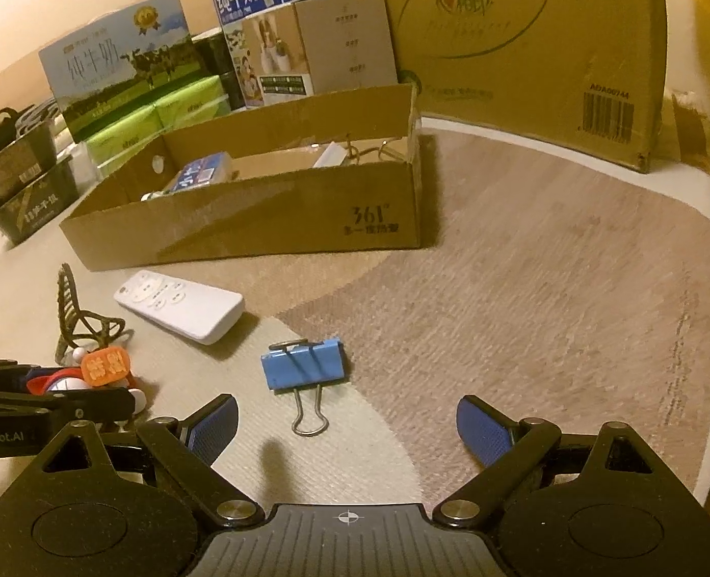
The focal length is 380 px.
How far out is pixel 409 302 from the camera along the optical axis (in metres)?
0.225

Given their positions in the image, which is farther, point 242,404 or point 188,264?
point 188,264

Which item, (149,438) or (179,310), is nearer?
(149,438)

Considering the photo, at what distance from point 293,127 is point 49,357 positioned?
1.160 ft

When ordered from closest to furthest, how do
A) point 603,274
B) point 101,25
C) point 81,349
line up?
point 81,349 < point 603,274 < point 101,25

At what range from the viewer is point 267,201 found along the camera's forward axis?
9.68 inches

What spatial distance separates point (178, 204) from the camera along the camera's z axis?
255 mm

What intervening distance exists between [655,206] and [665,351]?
0.168 m

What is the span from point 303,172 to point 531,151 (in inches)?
10.09

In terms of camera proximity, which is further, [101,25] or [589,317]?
[101,25]

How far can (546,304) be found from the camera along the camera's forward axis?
7.99 inches

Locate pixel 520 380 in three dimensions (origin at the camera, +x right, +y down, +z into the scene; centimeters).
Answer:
(8.2, 4.4, 17.2)

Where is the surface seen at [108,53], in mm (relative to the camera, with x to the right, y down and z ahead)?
(-415, -410, 459)

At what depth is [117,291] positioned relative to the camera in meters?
0.280

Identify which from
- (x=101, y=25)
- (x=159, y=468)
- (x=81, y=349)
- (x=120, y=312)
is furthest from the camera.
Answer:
(x=101, y=25)

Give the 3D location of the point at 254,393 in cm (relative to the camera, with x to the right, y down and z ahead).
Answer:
(-5.4, 5.6, 19.5)

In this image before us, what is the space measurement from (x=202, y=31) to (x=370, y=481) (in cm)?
202.3

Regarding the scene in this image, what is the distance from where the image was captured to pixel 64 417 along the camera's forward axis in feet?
0.441

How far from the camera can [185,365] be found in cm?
21.7

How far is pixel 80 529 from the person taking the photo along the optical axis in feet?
0.130

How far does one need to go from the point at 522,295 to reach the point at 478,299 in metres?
0.027

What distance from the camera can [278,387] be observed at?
0.189 m

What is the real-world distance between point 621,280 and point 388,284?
15.5 centimetres
